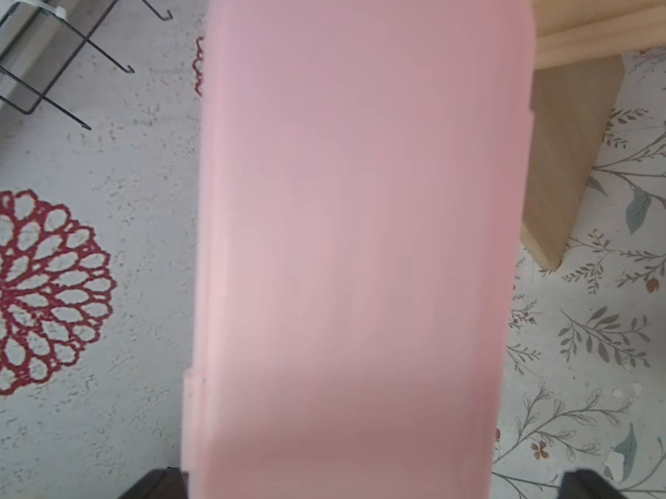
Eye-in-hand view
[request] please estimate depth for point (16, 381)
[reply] 47.8 cm.
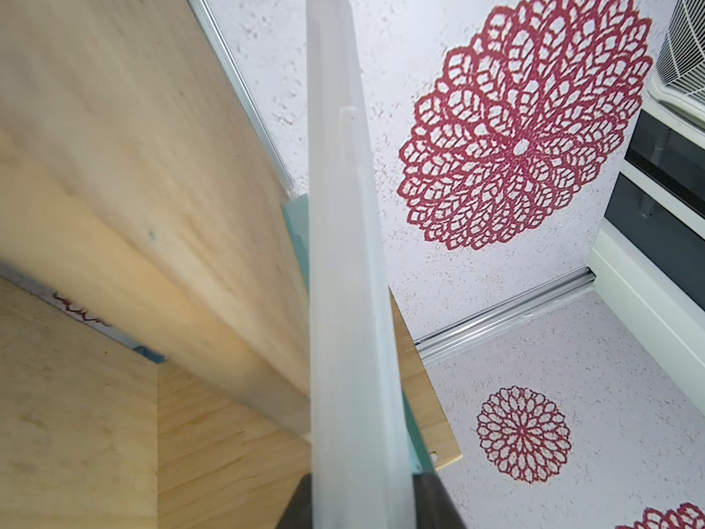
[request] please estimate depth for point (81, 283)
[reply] 6.7 cm.
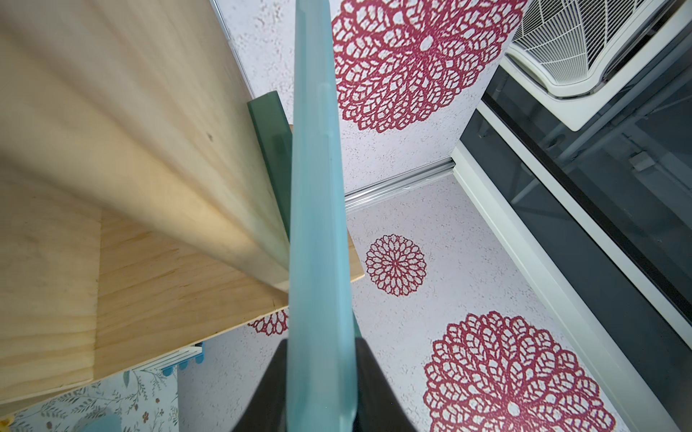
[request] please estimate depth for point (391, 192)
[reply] 76.5 cm.
